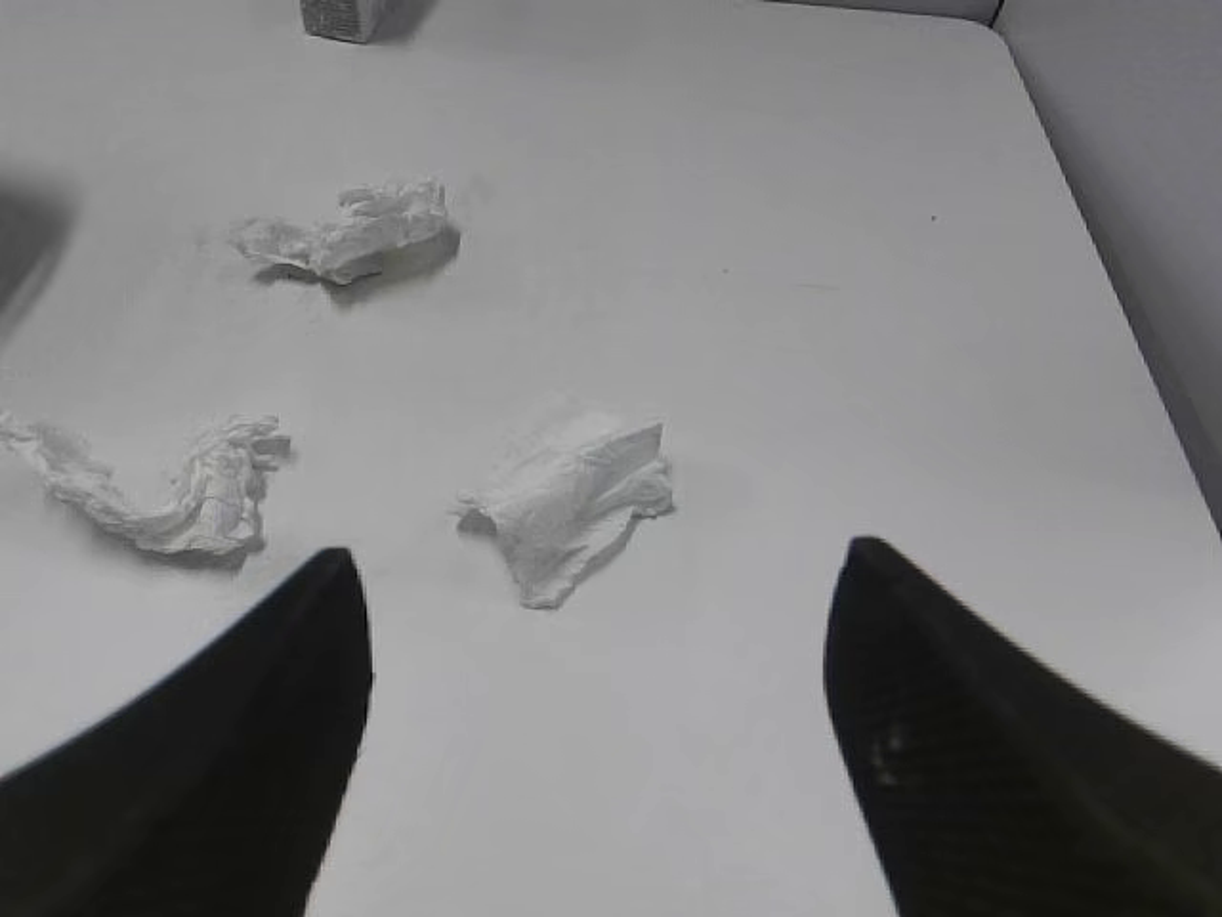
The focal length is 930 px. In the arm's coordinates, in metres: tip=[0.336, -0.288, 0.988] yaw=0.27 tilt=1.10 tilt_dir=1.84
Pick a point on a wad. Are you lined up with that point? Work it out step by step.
Wad: at (569, 491)
Where the gripper would land, going straight down: below the picture
Error right in the picture ≈ -0.007 m
Error up in the picture ≈ 0.150 m
Picture right, in the arm's axes = (cos(yaw), sin(yaw)) = (cos(0.27), sin(0.27)) = (0.964, 0.267)
Picture up, in the arm's axes = (-sin(yaw), cos(yaw)) = (-0.267, 0.964)
Move = error right × picture right + error up × picture up = -0.007 × (0.964, 0.267) + 0.150 × (-0.267, 0.964) = (-0.047, 0.143) m
Goal = tip + move = (0.336, -0.288) + (-0.047, 0.143) = (0.289, -0.145) m
Distance to move = √((-0.047)² + 0.143²) = 0.151 m
Lined up (within 0.02 m)? 0.151 ≥ 0.02, so no
